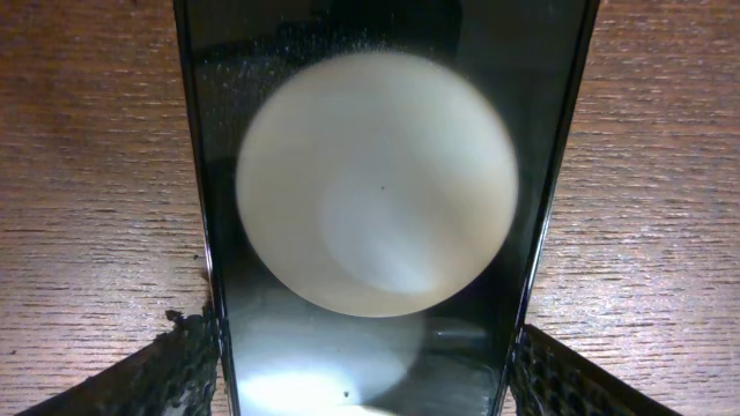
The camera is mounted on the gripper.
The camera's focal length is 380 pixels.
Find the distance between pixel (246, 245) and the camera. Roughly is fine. Around 9 centimetres.
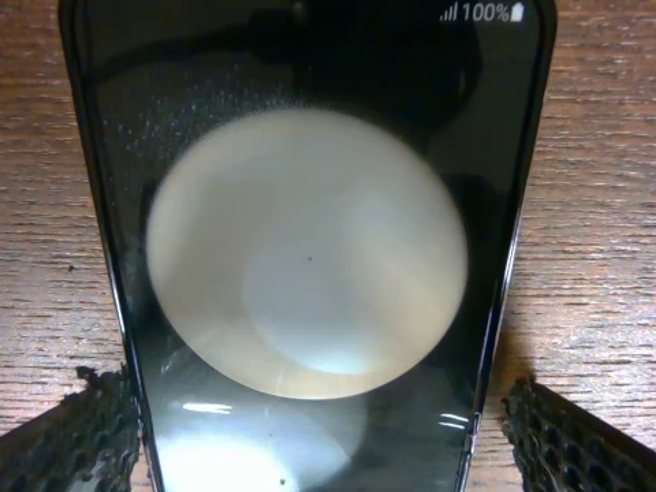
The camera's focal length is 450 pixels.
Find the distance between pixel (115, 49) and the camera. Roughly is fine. Around 7 centimetres.
